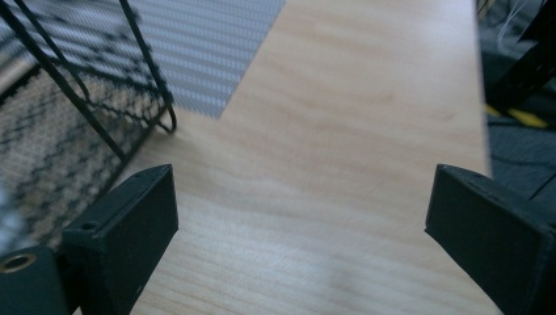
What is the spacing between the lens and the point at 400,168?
0.173 m

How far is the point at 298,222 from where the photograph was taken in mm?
152

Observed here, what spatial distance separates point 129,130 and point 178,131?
3.0cm

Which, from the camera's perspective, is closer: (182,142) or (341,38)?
(182,142)

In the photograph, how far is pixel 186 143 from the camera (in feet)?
0.569

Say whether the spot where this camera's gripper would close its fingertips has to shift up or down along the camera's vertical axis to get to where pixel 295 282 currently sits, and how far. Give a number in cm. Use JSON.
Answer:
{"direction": "down", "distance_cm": 5.3}

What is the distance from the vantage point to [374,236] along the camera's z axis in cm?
15.0

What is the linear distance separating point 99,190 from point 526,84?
140.9cm

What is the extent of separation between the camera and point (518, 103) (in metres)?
1.054

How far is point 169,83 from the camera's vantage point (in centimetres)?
19.9

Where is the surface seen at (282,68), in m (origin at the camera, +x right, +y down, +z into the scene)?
(0.004, -0.066, 0.212)

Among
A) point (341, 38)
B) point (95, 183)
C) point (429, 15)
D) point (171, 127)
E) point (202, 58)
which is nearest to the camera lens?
point (95, 183)

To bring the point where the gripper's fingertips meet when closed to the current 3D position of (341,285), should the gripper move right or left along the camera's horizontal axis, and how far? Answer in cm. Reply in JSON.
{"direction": "right", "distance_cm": 2.2}

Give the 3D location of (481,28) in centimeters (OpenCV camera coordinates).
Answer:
(91.6, -57.7, 126.4)

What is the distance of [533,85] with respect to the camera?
1051 millimetres

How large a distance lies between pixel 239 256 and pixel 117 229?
89 millimetres

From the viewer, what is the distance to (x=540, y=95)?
107.6 centimetres

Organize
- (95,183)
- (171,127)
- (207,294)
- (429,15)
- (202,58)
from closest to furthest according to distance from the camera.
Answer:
(207,294) < (95,183) < (171,127) < (202,58) < (429,15)

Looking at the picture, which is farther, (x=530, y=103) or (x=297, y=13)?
(x=530, y=103)

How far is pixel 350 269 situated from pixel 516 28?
1.668 m

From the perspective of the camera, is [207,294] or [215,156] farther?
[215,156]

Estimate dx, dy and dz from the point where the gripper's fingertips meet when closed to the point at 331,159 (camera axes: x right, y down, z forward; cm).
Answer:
(2.4, -0.5, 6.1)

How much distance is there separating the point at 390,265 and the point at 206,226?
0.313 feet

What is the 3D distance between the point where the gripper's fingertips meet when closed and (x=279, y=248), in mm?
51

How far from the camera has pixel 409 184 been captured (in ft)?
0.550

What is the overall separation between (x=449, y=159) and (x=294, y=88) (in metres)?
0.111

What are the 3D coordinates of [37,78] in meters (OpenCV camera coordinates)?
(-0.164, -0.054, 0.194)
